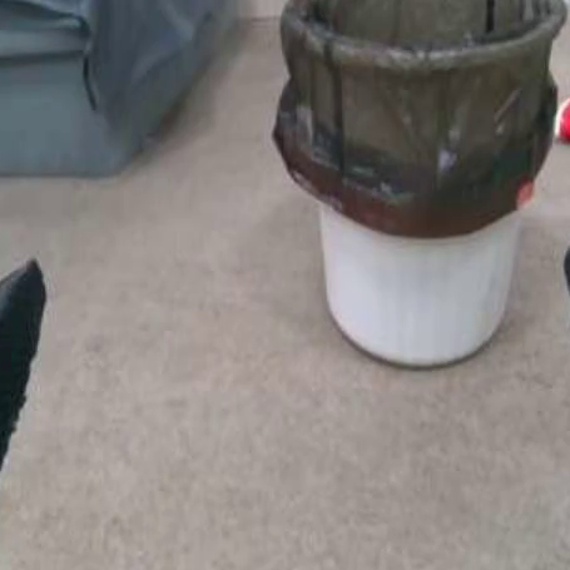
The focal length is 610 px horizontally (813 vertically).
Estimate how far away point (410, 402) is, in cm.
59.7
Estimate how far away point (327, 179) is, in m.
0.604
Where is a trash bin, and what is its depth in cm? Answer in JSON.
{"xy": [416, 110], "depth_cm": 52.4}
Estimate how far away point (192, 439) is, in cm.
60.9
